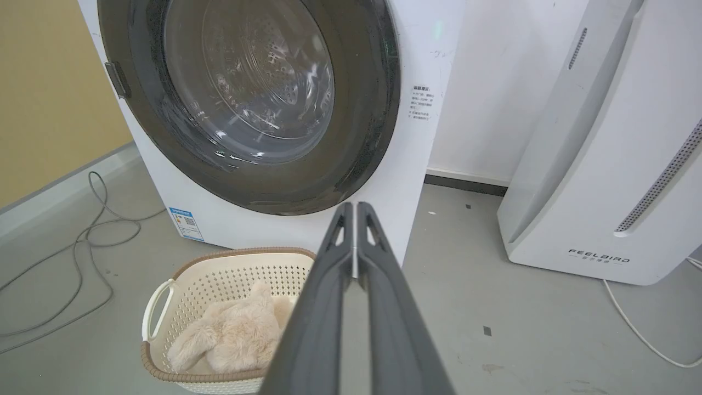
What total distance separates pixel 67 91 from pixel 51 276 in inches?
23.79

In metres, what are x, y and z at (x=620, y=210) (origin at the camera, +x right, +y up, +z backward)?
(0.576, -0.038, -0.555)

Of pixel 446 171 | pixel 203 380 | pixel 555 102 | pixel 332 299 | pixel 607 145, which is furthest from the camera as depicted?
pixel 446 171

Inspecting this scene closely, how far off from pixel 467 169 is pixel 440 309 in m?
0.53

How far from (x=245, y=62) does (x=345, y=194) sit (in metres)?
0.29

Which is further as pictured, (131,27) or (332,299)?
(131,27)

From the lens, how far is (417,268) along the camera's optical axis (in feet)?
2.41

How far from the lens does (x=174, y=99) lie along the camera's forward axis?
19.00 inches

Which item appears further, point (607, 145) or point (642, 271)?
point (642, 271)

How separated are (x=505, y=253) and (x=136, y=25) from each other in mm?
976

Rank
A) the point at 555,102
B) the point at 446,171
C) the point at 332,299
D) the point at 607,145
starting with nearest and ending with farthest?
the point at 332,299 → the point at 607,145 → the point at 555,102 → the point at 446,171

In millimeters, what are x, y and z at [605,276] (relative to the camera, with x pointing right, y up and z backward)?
(672, -219, -683)

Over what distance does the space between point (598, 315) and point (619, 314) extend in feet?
0.19

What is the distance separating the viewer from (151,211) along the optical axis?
2.880ft

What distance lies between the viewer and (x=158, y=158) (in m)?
0.58

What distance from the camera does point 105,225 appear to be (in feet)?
2.69

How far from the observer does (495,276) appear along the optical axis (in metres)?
0.72

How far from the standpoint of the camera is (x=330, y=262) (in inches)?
3.15

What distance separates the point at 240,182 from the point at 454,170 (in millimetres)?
757

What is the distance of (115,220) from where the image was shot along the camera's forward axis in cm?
84.1

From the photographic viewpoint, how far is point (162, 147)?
513 millimetres

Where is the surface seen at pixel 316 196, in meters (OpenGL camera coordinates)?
(-0.058, -0.005, -0.475)

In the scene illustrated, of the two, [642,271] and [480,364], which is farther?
[642,271]
